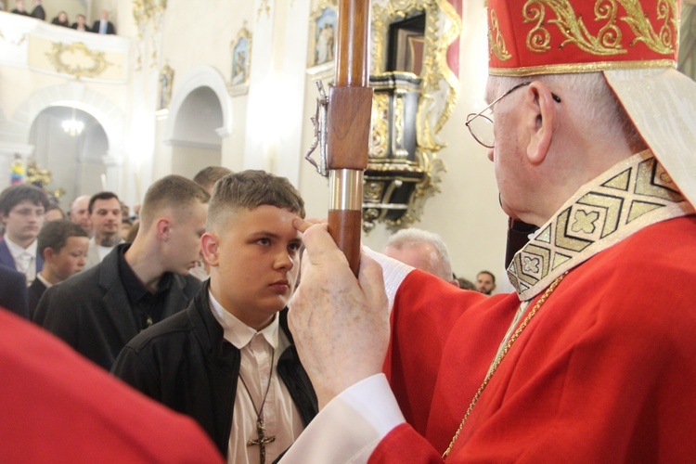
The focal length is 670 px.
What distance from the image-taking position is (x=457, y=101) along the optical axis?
613 cm

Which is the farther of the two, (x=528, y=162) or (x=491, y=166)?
(x=491, y=166)

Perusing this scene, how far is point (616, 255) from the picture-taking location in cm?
106

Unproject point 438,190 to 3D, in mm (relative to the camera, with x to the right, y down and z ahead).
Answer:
(853, -389, 6352)

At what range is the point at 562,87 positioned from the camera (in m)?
1.23

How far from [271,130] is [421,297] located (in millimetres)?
7760

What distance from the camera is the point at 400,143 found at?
243 inches

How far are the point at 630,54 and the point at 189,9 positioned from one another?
11.9m

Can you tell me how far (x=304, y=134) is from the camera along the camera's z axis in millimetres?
8531

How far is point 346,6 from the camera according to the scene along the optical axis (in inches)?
54.6

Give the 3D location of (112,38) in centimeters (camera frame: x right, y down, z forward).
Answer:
(-525, -432, 1505)

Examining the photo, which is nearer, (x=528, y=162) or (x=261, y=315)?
(x=528, y=162)

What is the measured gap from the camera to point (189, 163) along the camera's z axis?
41.6 feet

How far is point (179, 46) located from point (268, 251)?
11431mm

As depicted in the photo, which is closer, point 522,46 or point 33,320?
point 522,46

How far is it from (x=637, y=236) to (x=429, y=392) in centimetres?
67

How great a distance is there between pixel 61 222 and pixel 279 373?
2.74 meters

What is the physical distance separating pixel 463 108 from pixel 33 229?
371 centimetres

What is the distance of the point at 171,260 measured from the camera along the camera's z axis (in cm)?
296

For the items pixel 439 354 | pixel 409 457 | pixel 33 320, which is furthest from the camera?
pixel 33 320

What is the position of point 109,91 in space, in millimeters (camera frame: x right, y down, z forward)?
(-5346, -3145, 15070)

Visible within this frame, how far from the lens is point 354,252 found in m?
1.35

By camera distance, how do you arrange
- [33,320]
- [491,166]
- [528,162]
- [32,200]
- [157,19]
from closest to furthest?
[528,162], [33,320], [32,200], [491,166], [157,19]
